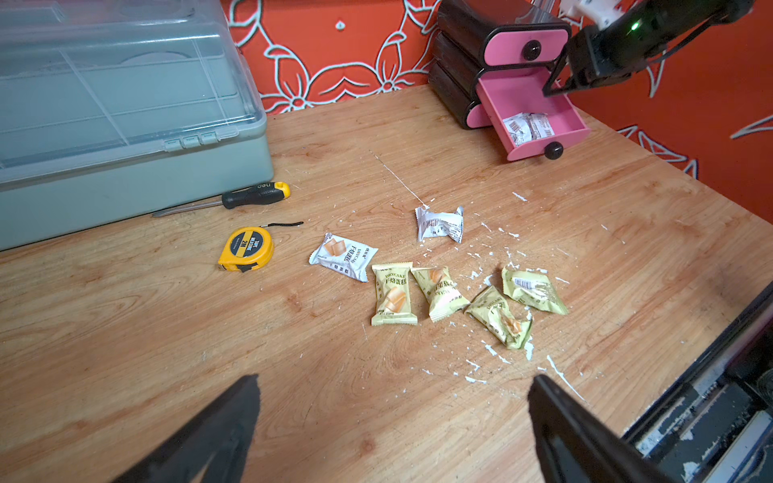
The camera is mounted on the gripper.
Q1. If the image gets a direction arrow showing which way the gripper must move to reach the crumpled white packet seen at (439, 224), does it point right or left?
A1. right

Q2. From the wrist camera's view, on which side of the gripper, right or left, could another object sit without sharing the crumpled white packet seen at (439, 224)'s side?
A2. left

